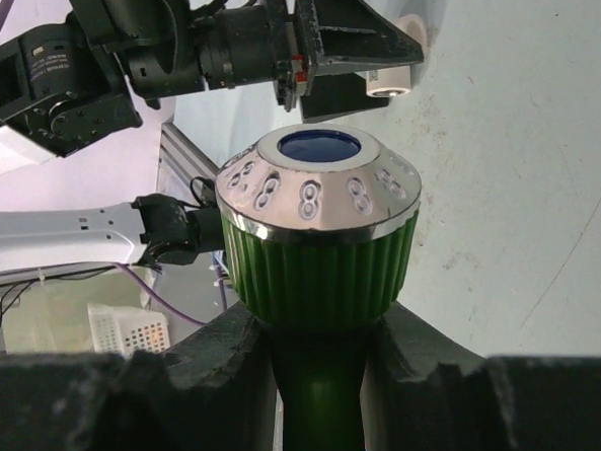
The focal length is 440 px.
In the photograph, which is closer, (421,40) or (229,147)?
(421,40)

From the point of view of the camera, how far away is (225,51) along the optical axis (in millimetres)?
316

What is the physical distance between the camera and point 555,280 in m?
0.29

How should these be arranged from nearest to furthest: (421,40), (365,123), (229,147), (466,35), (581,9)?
(581,9) → (466,35) → (421,40) → (365,123) → (229,147)

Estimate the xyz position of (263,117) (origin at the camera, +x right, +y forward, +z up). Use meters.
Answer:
(-0.048, 0.567, 0.141)

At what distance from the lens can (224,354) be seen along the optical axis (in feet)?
0.26

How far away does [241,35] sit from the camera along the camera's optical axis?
0.31 meters

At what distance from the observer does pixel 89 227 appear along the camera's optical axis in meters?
0.50

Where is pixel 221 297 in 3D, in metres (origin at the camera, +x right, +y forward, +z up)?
(-0.126, 0.709, -0.115)

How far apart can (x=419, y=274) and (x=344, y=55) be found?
0.20 m

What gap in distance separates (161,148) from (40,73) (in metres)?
0.57

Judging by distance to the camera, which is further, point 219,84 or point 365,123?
point 365,123

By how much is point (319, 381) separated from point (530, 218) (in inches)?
10.54

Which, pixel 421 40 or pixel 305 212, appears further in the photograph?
pixel 421 40

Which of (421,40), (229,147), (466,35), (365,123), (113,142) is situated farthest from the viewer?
(113,142)

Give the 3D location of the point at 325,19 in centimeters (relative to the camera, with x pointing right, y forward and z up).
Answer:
(1.7, 29.1, 13.9)

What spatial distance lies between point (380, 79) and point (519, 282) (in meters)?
0.20

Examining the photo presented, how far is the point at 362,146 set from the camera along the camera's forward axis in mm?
80

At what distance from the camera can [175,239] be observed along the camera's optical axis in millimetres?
561

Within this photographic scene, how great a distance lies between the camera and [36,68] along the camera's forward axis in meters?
0.30

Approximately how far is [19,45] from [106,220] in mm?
246

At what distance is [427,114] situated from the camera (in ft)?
1.20
